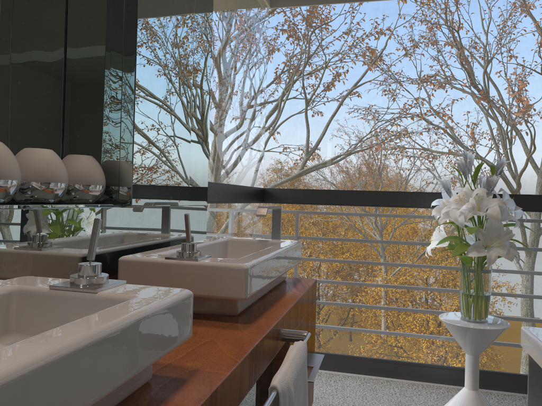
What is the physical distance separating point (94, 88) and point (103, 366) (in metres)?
1.02

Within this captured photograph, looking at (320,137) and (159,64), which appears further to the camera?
(320,137)

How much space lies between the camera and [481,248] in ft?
6.71

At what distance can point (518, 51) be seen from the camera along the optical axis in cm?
424

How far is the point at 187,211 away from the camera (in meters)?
1.76

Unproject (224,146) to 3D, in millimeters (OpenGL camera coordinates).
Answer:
(-404, 451, -4053)

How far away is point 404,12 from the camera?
4925 millimetres

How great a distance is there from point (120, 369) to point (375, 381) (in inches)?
92.4

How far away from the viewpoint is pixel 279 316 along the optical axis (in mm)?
1237

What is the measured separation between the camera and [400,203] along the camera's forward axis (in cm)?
271

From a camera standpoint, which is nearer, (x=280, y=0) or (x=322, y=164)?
(x=280, y=0)

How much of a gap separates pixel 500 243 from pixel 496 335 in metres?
0.42

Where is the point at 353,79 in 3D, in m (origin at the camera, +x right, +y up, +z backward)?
(0.88, 1.26, -4.97)

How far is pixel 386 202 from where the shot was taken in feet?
8.94

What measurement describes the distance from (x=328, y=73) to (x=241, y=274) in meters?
4.35

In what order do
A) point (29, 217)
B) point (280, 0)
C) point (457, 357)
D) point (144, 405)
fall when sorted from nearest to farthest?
point (144, 405) → point (29, 217) → point (280, 0) → point (457, 357)

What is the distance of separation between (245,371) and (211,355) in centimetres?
7

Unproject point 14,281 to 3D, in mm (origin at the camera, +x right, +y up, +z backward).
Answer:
(-455, -148, -832)

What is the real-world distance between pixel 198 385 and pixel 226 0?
6.39 metres

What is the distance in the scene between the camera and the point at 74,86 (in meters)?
1.39

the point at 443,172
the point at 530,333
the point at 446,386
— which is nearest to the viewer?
the point at 530,333

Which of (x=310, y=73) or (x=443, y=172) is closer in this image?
(x=443, y=172)

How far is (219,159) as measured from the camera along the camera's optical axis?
1242 cm
